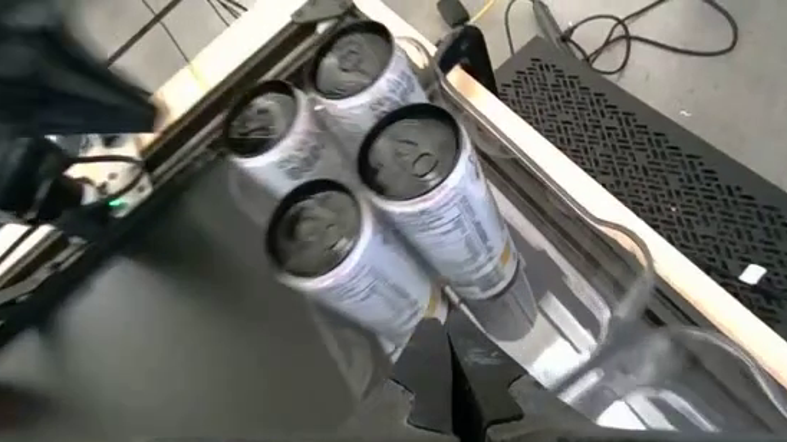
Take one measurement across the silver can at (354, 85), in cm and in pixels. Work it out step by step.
Real size ≈ 5.5 cm
Opposite edges: (323, 108), (403, 51)
Apparent size = √((403 - 323)² + (108 - 51)²) = 98 px
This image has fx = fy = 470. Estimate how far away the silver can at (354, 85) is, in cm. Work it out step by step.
Distance from the camera = focal length · real size / apparent size = 470 · 5.5 / 98 = 26.4 cm
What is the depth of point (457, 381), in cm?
8.3
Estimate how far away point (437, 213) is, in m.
0.225
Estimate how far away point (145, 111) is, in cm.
28.2
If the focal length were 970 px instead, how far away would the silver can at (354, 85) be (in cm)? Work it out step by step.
Distance from the camera = focal length · real size / apparent size = 970 · 5.5 / 98 = 54.4 cm
